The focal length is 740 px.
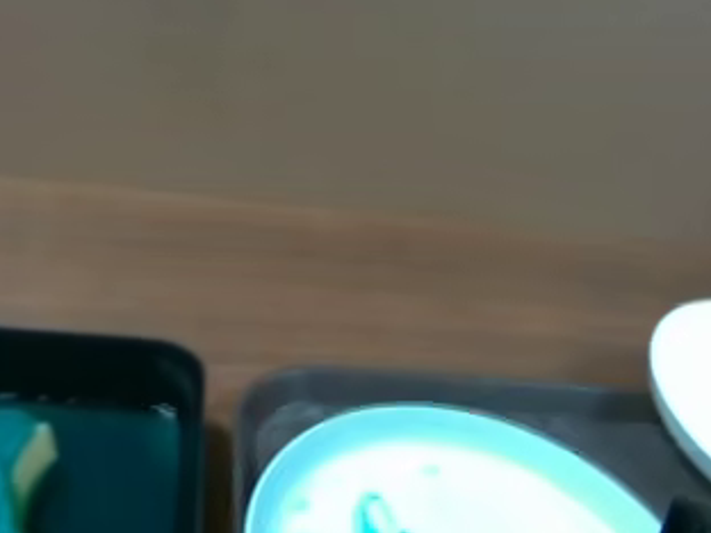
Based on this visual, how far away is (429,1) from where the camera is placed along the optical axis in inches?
22.06

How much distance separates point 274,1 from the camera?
1.774ft

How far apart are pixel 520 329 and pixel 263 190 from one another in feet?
0.785

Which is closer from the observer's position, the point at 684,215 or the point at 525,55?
the point at 525,55

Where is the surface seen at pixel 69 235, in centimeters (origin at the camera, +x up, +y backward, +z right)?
(2.2, -50.4, -20.1)

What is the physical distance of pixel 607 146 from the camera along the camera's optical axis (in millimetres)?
647

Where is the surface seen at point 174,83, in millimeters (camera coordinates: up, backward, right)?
(140, -557, -139)

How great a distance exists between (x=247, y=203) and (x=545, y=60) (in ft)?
0.860

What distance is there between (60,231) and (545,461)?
354 millimetres

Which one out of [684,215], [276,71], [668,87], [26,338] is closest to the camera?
[26,338]

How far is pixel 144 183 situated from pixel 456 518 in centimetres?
38.2

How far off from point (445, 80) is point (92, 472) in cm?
40.9

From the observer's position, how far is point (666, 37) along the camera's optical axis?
0.606m

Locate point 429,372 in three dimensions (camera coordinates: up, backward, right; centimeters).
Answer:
(-6.3, -44.5, 4.3)

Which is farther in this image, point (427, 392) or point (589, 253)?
point (589, 253)

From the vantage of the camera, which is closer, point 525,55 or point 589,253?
point 525,55

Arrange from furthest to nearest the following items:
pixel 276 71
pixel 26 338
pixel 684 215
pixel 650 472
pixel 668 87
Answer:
pixel 684 215 → pixel 668 87 → pixel 276 71 → pixel 650 472 → pixel 26 338

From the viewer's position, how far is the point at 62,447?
32.5 centimetres

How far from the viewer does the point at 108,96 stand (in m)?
0.553

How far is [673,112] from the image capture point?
25.24 inches

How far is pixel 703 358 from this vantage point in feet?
1.502

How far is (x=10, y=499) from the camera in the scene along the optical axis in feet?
0.855

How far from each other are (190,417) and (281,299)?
0.153 metres
